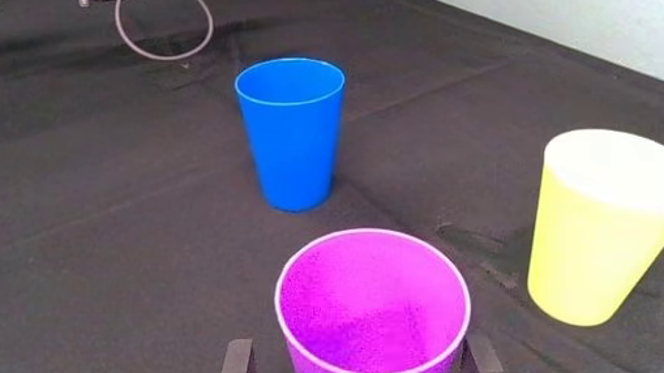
the lime yellow-green tapered plastic cup longest dimension (cm): 9.3
the lime yellow-green tapered plastic cup width (real) (cm): 5.8
